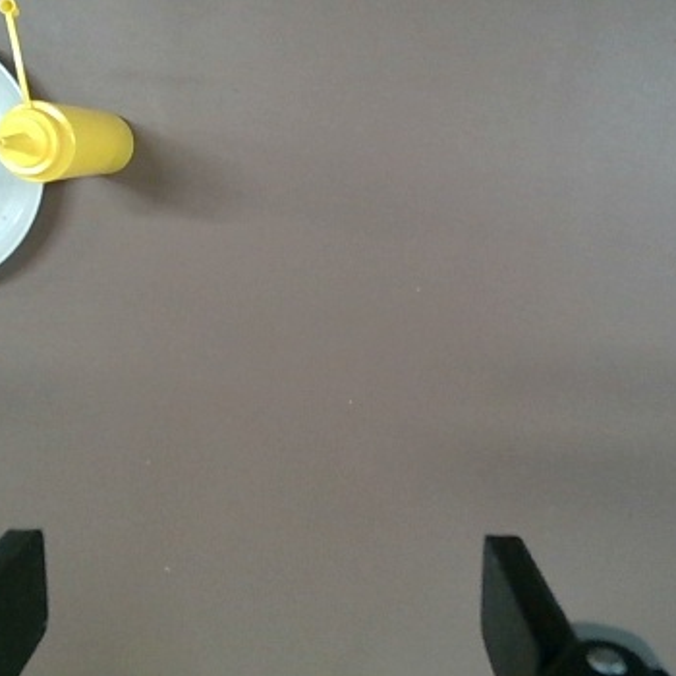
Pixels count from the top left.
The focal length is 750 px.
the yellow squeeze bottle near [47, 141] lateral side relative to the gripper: Left
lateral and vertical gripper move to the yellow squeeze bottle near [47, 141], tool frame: 0.141 m to the left, then 0.107 m up
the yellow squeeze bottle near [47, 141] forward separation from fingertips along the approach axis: 0.275 m
